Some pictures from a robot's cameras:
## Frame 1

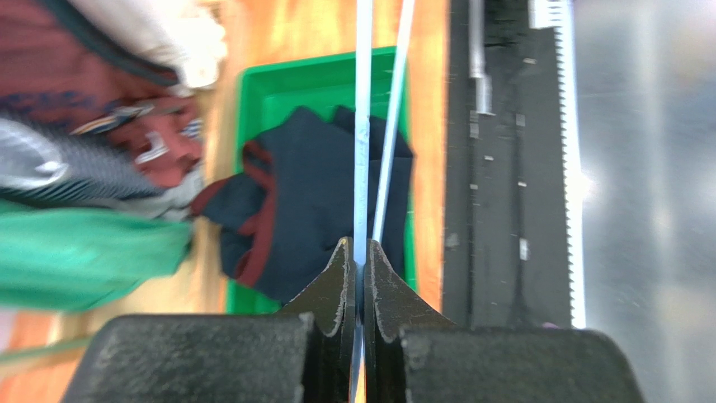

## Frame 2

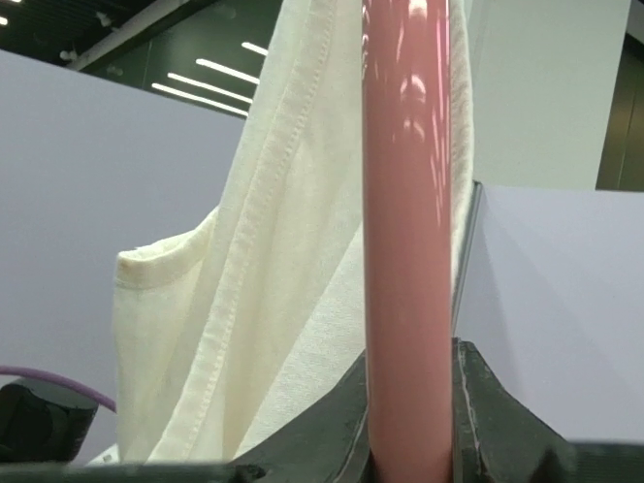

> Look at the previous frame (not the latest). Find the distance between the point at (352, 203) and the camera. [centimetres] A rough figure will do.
~41 cm
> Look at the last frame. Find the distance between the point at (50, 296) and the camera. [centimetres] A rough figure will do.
~88 cm
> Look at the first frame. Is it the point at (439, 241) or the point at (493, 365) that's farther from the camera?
the point at (439, 241)
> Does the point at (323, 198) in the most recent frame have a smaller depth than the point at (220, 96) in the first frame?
yes
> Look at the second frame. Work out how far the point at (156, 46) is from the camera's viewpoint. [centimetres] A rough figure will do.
~384 cm
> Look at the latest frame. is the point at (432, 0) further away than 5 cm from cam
yes
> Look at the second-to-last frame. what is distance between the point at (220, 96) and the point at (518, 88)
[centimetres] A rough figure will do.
~44 cm
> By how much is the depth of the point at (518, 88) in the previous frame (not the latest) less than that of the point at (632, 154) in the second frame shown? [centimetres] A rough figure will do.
248 cm
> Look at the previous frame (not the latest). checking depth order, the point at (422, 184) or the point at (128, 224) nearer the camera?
the point at (128, 224)
